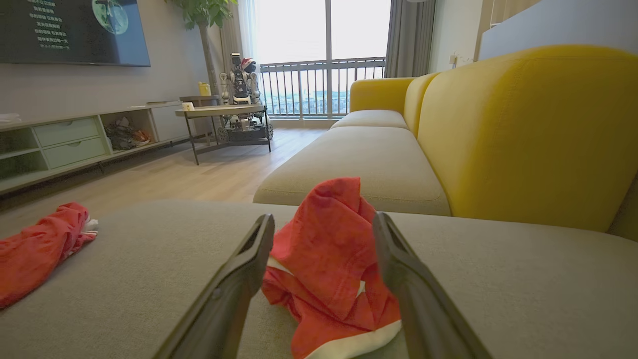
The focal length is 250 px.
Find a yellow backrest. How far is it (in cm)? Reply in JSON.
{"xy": [528, 136], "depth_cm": 44.0}
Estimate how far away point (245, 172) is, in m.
1.800
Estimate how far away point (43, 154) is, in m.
1.470
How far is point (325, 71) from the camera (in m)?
3.286
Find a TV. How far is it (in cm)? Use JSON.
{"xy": [56, 31], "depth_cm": 158.8}
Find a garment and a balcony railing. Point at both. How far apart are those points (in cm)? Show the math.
Garment: at (322, 279), depth ≈ 19.7 cm
Balcony railing: at (300, 89), depth ≈ 345.6 cm
Gap across the image ≈ 135.6 cm
Depth gap = 345.6 − 19.7 = 325.9 cm
Straight-line distance = √(gap across the image² + depth gap²) = √(135.6² + 325.9²) = 353.0 cm
